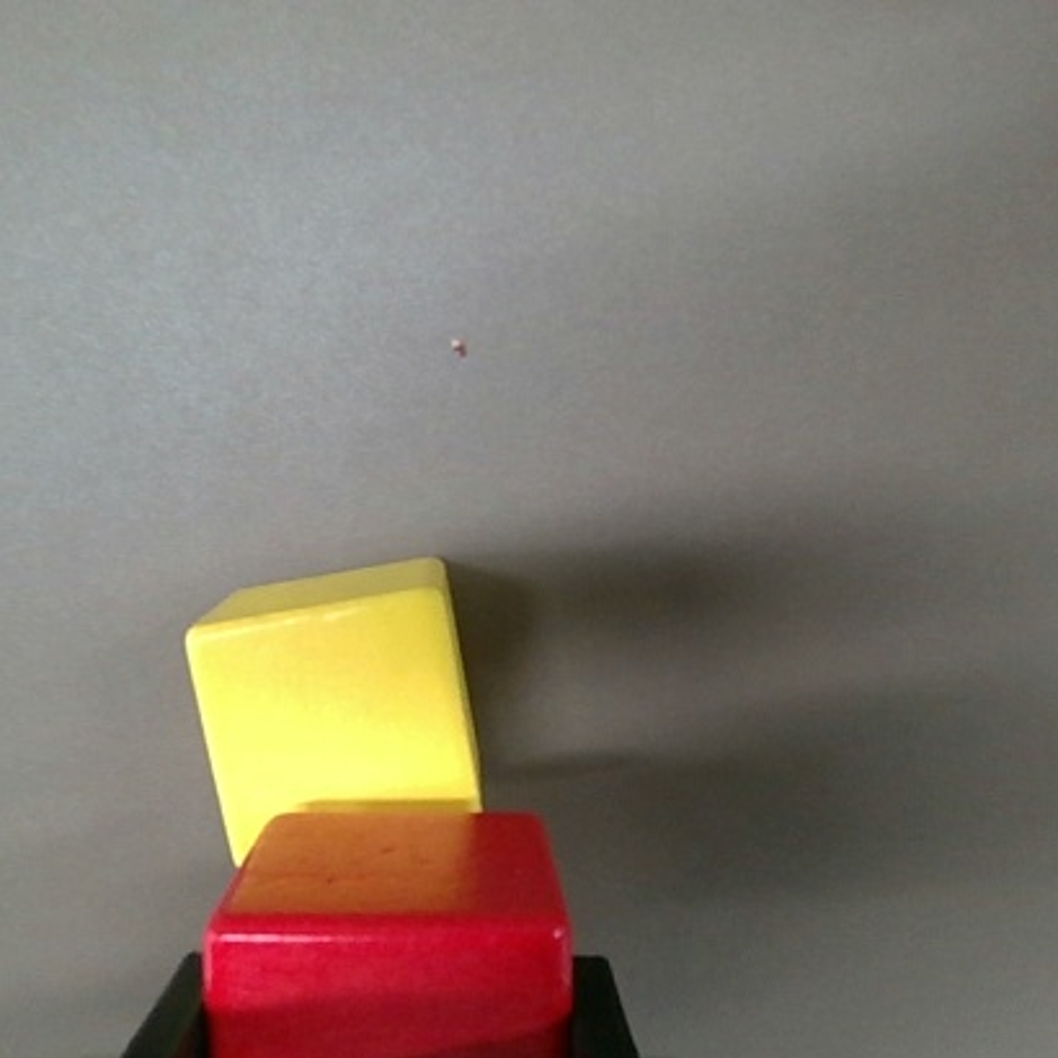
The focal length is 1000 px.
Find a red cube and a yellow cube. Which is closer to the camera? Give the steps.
Red cube: at (388, 1007), depth ≈ 13.6 cm
Yellow cube: at (339, 705), depth ≈ 18.6 cm
Comparison: 13.6 < 18.6
Answer: red cube
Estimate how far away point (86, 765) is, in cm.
23.9
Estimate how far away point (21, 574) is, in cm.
23.0
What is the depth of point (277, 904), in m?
0.14
